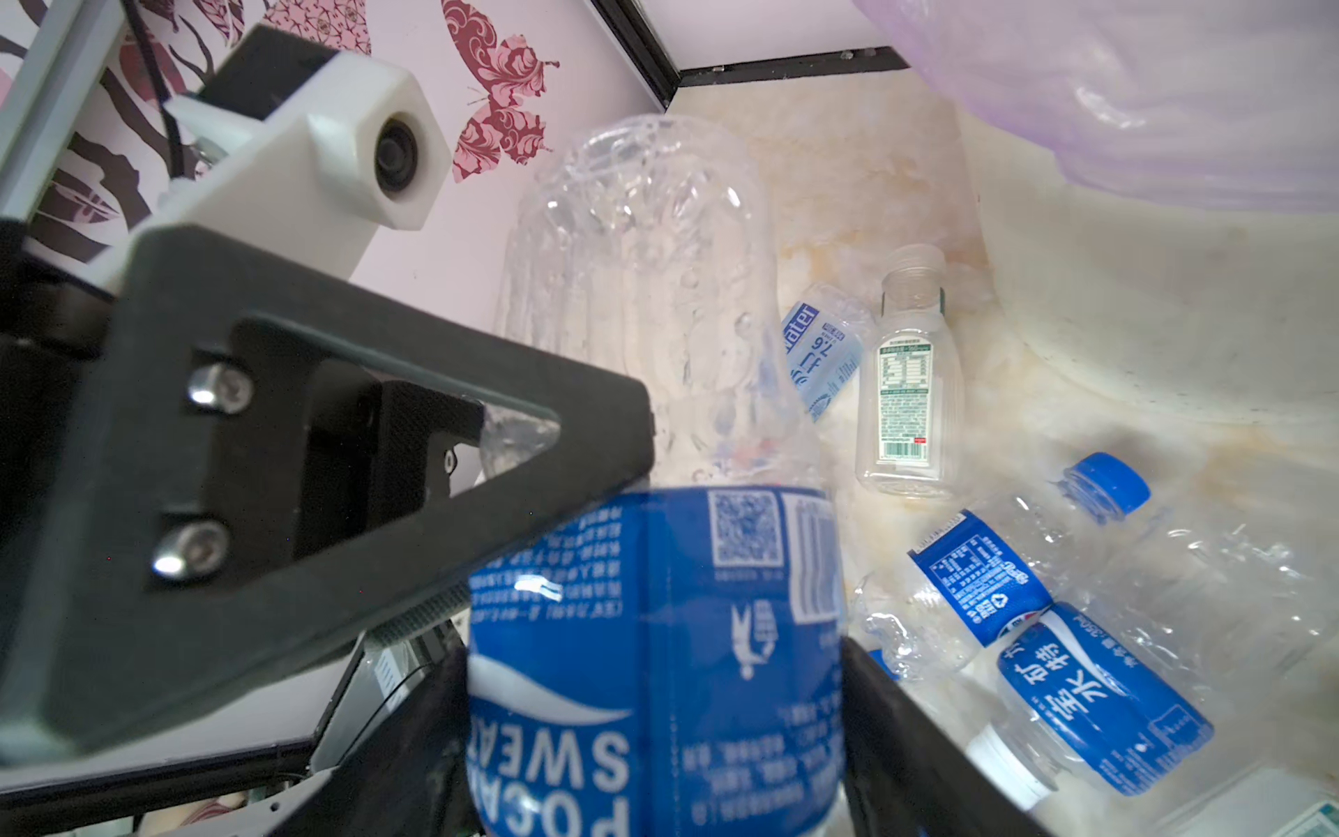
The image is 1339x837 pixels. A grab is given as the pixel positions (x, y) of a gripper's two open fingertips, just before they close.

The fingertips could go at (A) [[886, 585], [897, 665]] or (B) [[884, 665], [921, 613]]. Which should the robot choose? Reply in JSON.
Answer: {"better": "B", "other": "blocked"}

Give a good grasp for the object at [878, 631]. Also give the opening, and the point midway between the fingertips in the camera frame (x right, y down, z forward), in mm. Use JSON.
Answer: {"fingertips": [[877, 657], [924, 612]], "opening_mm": 39, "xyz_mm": [151, 134, 282]}

